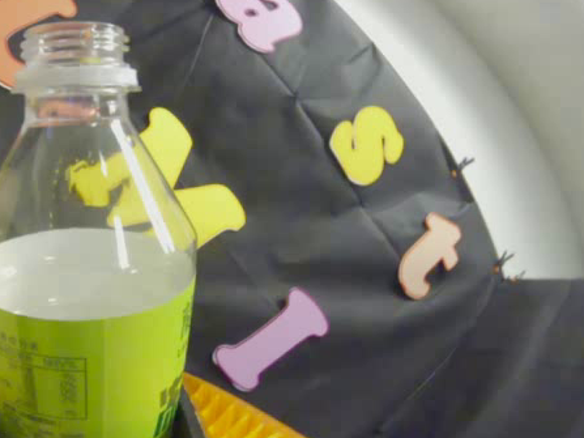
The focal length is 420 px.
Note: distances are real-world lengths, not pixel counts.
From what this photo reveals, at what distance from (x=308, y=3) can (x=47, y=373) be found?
1.30 metres

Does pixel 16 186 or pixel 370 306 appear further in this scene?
pixel 370 306

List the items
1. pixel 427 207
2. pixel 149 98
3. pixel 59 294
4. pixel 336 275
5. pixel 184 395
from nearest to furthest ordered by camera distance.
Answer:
pixel 59 294 < pixel 184 395 < pixel 149 98 < pixel 336 275 < pixel 427 207

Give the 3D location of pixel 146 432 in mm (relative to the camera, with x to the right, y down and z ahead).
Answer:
(-34, 70, 101)

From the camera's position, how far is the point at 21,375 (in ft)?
0.25

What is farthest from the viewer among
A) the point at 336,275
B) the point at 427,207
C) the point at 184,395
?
the point at 427,207

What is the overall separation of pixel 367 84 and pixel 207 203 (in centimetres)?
64.5

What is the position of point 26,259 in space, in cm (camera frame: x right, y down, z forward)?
(-5.6, 1.1, 7.7)

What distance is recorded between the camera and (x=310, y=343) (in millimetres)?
976

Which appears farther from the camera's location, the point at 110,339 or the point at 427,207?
the point at 427,207

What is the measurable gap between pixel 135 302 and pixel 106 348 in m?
0.01

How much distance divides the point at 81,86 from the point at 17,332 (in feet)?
0.23

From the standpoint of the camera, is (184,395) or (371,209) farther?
(371,209)

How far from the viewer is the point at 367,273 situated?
1071 mm

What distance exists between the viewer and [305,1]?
111.3 centimetres

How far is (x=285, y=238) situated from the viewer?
0.99 metres

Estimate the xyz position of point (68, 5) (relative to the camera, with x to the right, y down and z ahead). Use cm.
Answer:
(-45.5, -57.8, 75.6)

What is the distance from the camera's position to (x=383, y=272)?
1096 millimetres

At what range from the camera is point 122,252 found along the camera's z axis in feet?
0.29

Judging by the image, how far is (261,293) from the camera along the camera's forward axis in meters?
0.94

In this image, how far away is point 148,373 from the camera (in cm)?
9.4

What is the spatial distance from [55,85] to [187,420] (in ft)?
0.37

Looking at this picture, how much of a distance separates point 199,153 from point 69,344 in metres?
0.87
